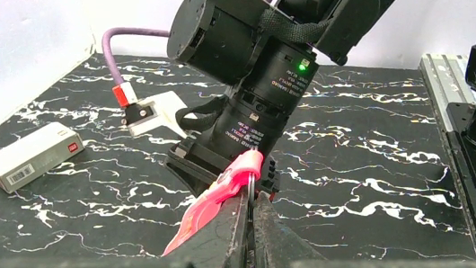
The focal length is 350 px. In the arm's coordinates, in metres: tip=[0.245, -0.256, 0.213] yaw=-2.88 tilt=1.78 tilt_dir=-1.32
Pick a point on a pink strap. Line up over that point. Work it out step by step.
Pink strap: pixel (204, 209)
Where the gripper would land: (250, 201)
Offset right in the image ≈ -0.018 m
Offset up in the image ≈ -0.009 m
Image right, in the arm's axes = (cos(yaw), sin(yaw)) = (cos(-2.88), sin(-2.88)) = (-0.966, -0.259)
Image up, in the arm's axes = (-sin(yaw), cos(yaw)) = (0.259, -0.966)
Move = offset right · image right + offset up · image up = -0.018 · (-0.966, -0.259) + (-0.009) · (0.259, -0.966) = (0.015, 0.013) m
Target = tip + move = (0.245, -0.256) + (0.015, 0.013) = (0.260, -0.243) m
Distance to move = √(0.015² + 0.013²) = 0.01985 m
Lined up before moving (within 0.02 m)? 0.01985 < 0.02, so yes
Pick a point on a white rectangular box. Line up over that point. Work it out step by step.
White rectangular box: pixel (22, 161)
Where the gripper would land: (250, 201)
Offset right in the image ≈ -0.309 m
Offset up in the image ≈ 0.248 m
Image right, in the arm's axes = (cos(yaw), sin(yaw)) = (cos(-2.88), sin(-2.88)) = (-0.966, -0.259)
Image up, in the arm's axes = (-sin(yaw), cos(yaw)) = (0.259, -0.966)
Move = offset right · image right + offset up · image up = -0.309 · (-0.966, -0.259) + 0.248 · (0.259, -0.966) = (0.363, -0.160) m
Target = tip + move = (0.245, -0.256) + (0.363, -0.160) = (0.608, -0.416) m
Distance to move = √(0.363² + (-0.160)²) = 0.397 m
Lined up before moving (within 0.02 m)? 0.397 ≥ 0.02, so no
